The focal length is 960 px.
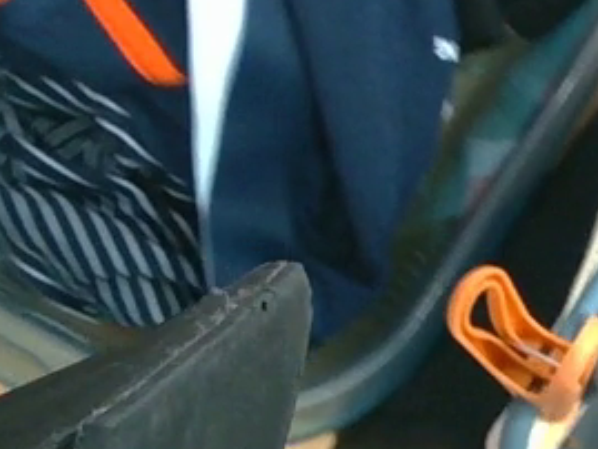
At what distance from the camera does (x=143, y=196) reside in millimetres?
348

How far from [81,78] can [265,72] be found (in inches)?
2.14

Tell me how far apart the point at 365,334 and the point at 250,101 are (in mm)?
84

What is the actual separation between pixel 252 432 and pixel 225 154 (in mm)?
197

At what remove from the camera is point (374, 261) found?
1.020 feet

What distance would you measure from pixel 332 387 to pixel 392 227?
54mm

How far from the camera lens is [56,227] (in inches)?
13.48

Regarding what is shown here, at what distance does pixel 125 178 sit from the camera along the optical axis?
34.6 centimetres

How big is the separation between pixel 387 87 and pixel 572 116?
8.3cm

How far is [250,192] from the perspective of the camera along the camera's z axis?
323mm

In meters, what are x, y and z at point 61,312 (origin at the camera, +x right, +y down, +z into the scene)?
(-0.077, 0.029, 0.358)

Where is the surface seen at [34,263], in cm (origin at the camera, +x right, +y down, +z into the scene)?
(-8.3, 1.2, 34.8)

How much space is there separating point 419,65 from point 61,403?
0.805ft

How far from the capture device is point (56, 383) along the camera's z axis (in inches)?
4.15

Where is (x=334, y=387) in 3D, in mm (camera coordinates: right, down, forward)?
(13, 51, 313)

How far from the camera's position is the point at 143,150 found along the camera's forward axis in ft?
1.092

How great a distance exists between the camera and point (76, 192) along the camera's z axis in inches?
13.75

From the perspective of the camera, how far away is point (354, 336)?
32.5 centimetres
